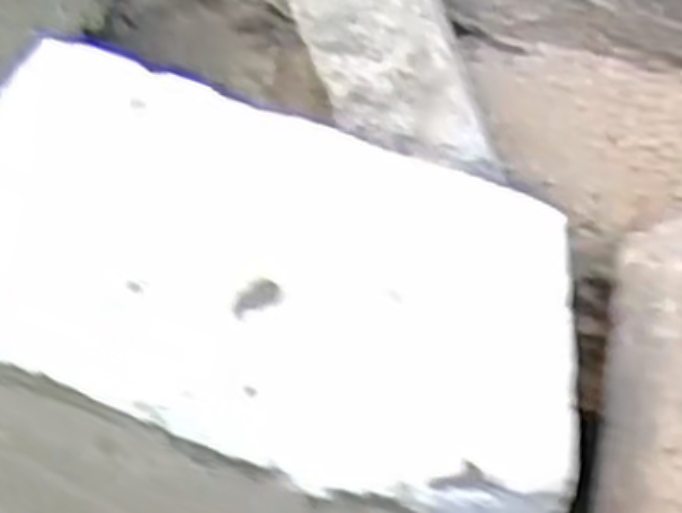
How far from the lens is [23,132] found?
70.4 centimetres

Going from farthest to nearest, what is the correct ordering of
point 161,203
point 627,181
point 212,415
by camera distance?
1. point 627,181
2. point 161,203
3. point 212,415

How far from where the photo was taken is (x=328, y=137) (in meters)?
0.702

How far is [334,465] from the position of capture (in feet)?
1.987

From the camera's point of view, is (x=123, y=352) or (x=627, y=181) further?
(x=627, y=181)

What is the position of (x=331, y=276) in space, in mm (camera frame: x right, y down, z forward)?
(-5, 10, 649)

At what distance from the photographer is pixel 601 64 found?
0.812m

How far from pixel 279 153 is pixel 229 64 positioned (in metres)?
0.182

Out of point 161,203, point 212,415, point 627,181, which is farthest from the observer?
point 627,181

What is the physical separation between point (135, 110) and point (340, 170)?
0.122 metres

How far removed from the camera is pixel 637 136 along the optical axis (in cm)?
79.5

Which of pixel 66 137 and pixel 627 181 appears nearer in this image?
pixel 66 137

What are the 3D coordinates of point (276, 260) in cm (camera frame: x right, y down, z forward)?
(-3.2, 0.2, 65.6)

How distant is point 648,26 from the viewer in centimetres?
78.5

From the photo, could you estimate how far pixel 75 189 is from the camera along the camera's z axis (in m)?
0.685

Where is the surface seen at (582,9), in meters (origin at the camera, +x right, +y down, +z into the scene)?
(0.142, -0.145, 0.791)

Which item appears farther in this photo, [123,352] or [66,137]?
[66,137]

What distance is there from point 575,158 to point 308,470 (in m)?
0.292

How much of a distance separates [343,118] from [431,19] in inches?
2.92

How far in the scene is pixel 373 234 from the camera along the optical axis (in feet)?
2.179

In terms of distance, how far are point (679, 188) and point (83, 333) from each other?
1.201ft

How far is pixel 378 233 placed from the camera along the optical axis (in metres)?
0.666

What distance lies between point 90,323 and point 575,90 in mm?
340
